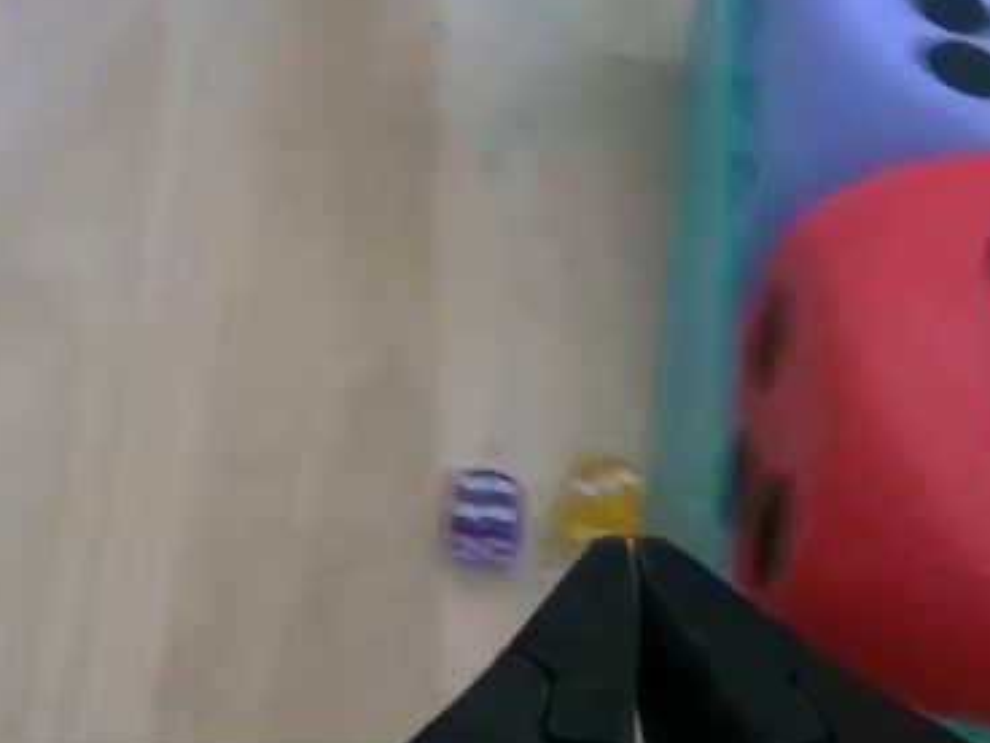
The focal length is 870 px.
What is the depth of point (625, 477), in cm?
18.7
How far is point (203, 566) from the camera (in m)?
0.162
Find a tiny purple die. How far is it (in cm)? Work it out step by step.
Location: (488, 499)
Edges: (451, 515), (523, 520)
Size in the image = sqrt((523 - 451)^2 + (520 - 515)^2) = 72 px
Real size ≈ 1.4 cm
Distance = focal length * real size / size in the image = 870 * 1.4 / 72 = 16.9 cm
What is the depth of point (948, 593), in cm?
9.1
